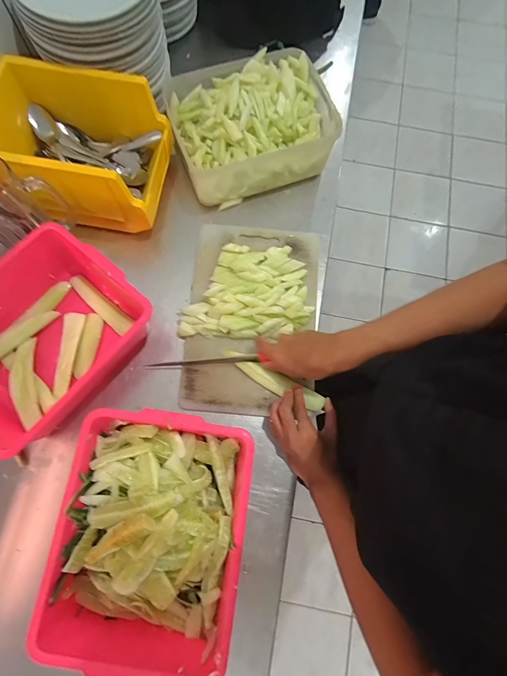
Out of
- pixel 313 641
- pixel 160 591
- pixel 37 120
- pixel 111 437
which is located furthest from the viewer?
pixel 313 641

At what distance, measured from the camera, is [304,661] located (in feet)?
3.753

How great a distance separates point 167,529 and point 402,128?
7.699 ft

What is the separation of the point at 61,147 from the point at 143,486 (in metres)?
0.624

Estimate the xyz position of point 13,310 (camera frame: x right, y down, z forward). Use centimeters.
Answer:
(-42.2, -4.7, 53.8)

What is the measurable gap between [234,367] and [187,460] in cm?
17.0

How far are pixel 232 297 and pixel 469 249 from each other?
1.716 meters

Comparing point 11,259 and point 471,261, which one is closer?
point 11,259

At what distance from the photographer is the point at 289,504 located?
1.627ft

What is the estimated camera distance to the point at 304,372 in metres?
0.468

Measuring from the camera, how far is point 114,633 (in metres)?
0.376

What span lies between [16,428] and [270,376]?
16.20 inches

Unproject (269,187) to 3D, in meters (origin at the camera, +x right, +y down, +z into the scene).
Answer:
(0.029, -0.293, 0.645)

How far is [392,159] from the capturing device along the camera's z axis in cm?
188.0

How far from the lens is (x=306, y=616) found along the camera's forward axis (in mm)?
1186

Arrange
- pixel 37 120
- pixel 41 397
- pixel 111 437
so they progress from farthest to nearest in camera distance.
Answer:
1. pixel 37 120
2. pixel 41 397
3. pixel 111 437

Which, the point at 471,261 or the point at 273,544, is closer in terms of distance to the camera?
the point at 273,544

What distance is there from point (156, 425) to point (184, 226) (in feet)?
1.267

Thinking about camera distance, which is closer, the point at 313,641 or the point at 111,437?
the point at 111,437

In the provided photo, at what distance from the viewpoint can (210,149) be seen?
626 mm

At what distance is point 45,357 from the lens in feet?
1.710

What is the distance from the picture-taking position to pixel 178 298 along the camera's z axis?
584mm

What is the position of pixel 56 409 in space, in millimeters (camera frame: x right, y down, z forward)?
(-305, 111, 466)
